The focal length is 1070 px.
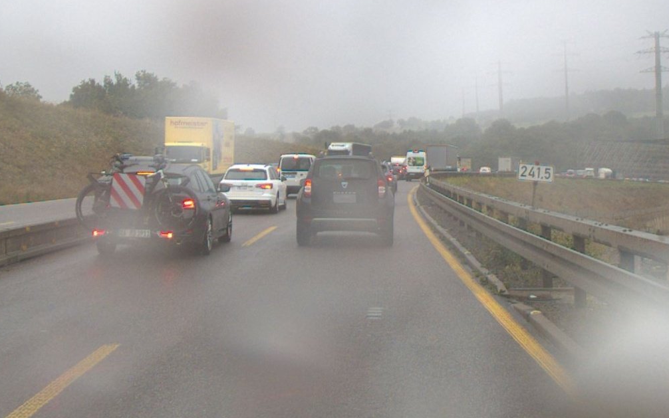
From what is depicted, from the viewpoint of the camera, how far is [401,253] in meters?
16.1

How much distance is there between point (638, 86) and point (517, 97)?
1.76m

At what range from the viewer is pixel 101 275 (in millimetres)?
15860

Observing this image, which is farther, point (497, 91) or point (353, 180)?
point (353, 180)

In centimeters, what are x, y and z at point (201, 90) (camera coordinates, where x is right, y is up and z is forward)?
(-198, 169, 1604)

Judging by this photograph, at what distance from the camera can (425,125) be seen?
52.5 feet

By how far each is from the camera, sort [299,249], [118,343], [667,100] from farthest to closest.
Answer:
[299,249] > [667,100] > [118,343]

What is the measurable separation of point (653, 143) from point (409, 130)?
11.7 feet

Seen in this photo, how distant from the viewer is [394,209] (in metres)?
16.1

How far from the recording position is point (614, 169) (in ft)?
51.4

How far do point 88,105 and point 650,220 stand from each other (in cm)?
838

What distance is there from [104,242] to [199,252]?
1391mm

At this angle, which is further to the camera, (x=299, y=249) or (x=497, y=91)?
(x=299, y=249)

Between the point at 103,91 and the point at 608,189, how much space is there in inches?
297

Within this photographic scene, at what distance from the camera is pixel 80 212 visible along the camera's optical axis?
15864mm

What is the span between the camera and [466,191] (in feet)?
52.5

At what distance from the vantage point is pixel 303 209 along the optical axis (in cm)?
1911

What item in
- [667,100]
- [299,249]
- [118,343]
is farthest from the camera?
[299,249]

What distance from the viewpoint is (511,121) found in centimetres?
1595

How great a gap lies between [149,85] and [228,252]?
2642 millimetres

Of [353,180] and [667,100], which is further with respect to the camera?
[353,180]

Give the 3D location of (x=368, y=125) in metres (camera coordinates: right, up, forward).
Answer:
(0.61, 1.42, 19.08)

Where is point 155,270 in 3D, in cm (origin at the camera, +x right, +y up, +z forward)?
(-264, -87, 1598)
